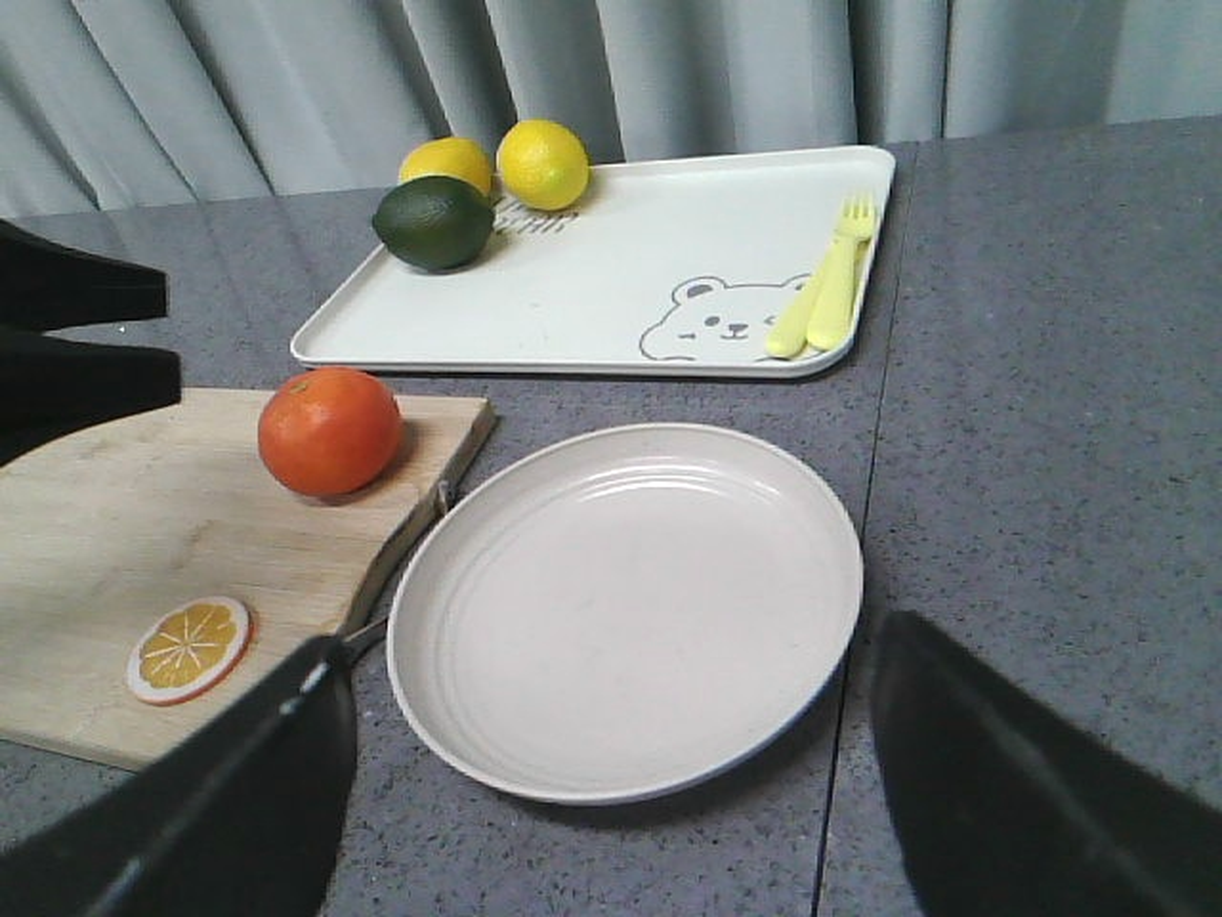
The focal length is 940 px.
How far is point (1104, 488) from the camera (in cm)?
40.1
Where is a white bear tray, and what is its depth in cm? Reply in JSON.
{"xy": [669, 276], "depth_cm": 61.5}
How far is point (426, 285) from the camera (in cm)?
68.6
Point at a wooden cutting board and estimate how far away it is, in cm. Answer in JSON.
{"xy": [146, 514], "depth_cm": 51.8}
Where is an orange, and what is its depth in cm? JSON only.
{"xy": [333, 421], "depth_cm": 46.1}
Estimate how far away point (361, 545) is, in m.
0.46
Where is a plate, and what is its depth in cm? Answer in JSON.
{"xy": [631, 606], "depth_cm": 40.3}
